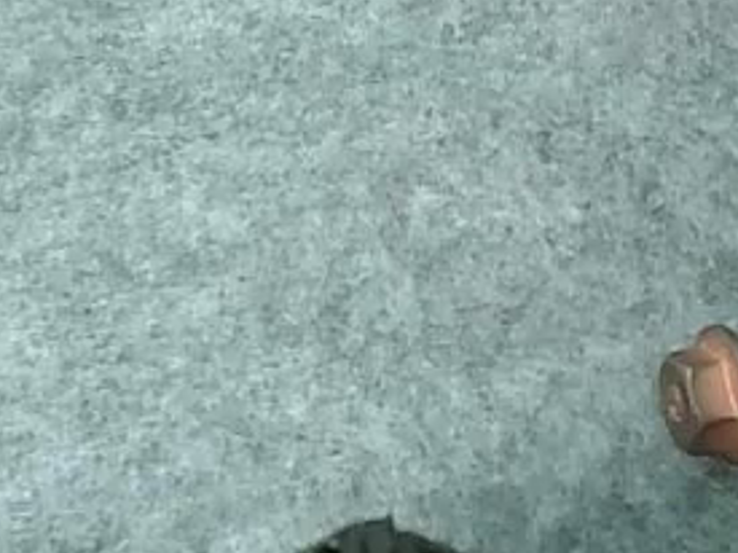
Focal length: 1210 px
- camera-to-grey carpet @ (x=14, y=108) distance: 21.9 cm
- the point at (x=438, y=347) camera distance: 19.0 cm
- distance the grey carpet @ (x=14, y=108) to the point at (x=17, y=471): 6.7 cm
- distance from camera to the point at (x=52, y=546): 18.0 cm
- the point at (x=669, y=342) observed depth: 18.7 cm
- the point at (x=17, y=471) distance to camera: 18.7 cm
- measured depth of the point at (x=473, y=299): 19.3 cm
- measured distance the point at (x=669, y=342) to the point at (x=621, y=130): 4.1 cm
